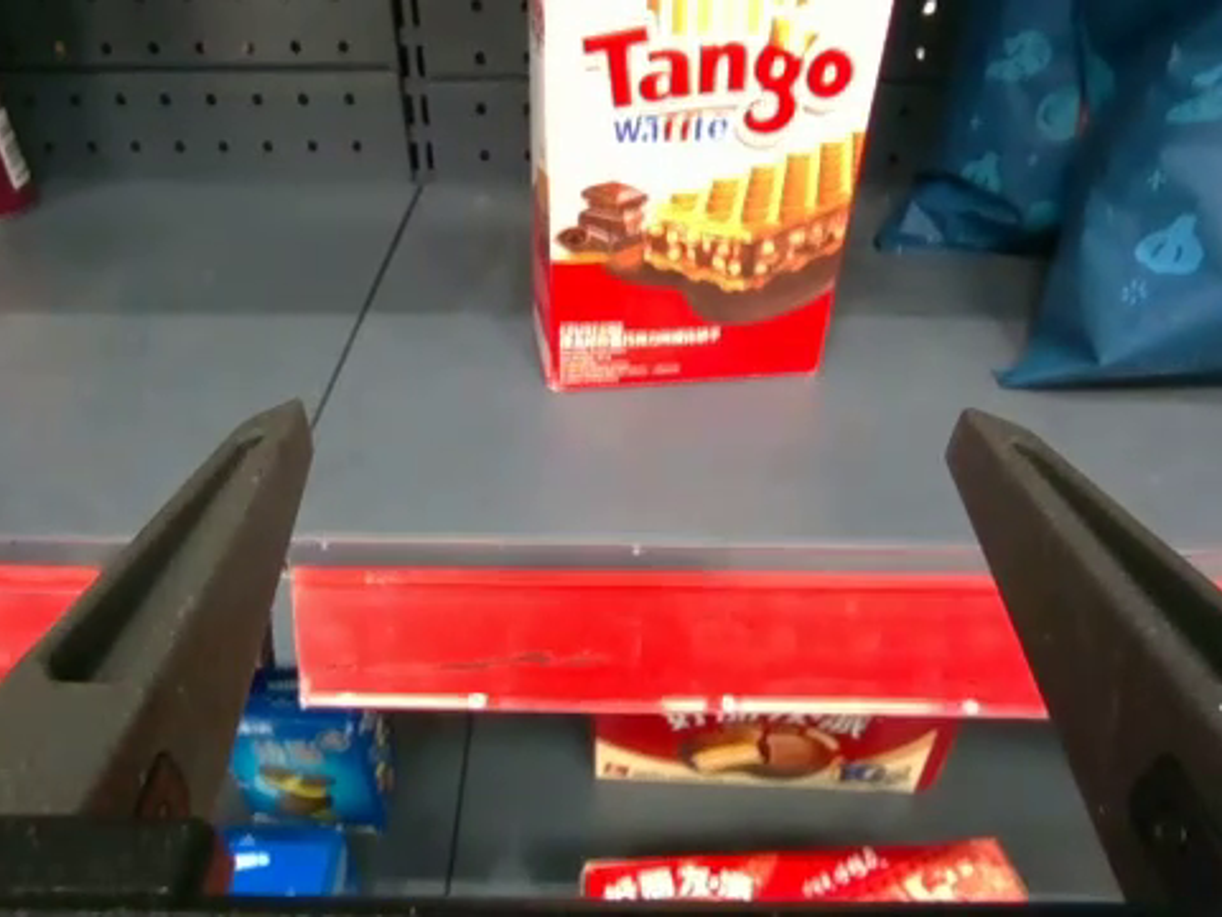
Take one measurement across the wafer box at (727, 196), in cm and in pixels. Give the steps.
Physical size ≈ 11.4 cm
Edges: (535, 196), (854, 196)
Size in the image = 854 - 535 = 319 px
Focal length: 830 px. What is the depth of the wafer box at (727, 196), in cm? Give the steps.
Depth = focal length · physical size / size in the image = 830 · 11.4 / 319 = 29.7 cm
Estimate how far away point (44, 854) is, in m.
0.058
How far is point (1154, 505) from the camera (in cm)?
27.5
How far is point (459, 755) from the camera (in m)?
0.654
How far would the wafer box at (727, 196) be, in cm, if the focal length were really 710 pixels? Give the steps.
Depth = focal length · physical size / size in the image = 710 · 11.4 / 319 = 25.4 cm
